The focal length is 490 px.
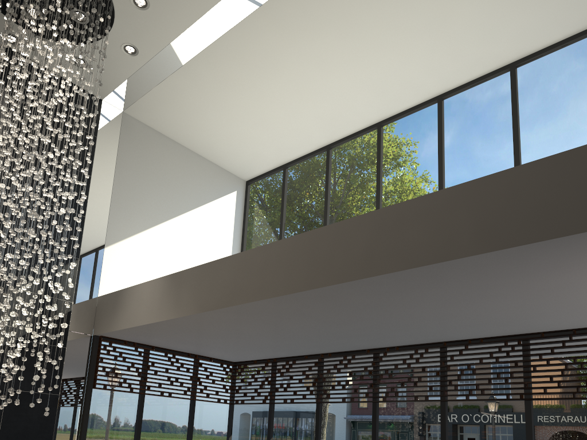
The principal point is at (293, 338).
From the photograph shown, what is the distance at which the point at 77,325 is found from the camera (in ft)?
19.7

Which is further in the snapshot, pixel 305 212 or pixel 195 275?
pixel 305 212

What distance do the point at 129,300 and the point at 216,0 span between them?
3242 mm

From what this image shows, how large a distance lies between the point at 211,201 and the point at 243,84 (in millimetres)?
2056

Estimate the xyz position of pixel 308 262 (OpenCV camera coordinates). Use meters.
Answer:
(0.12, -0.60, 3.89)

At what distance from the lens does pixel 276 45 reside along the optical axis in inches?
216

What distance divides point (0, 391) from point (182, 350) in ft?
9.36

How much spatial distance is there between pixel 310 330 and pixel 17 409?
3314 millimetres

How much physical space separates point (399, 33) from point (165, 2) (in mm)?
2445

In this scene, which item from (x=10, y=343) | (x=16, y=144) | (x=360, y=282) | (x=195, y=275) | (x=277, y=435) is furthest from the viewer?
(x=277, y=435)

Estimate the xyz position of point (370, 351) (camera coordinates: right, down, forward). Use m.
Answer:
(0.95, 0.16, 6.11)

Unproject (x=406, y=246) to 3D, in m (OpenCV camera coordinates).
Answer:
(0.76, -0.62, 3.31)

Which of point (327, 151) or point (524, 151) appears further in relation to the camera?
point (327, 151)

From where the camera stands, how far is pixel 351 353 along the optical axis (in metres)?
6.29

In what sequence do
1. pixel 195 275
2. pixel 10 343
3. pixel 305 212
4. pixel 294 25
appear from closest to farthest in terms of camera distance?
pixel 10 343 → pixel 195 275 → pixel 294 25 → pixel 305 212

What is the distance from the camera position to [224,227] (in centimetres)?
795

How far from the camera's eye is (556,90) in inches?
204

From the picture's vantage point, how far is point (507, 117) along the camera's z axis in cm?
550

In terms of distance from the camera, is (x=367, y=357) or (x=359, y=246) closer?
(x=359, y=246)

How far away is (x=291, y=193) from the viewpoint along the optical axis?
25.1 ft

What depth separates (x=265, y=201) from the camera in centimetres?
803

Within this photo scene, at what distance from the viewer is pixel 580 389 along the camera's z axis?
4.53 metres

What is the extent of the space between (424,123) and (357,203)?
126 centimetres
